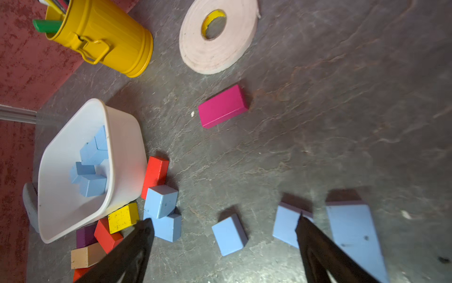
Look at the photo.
gap fingertips the small blue block = 8.9cm
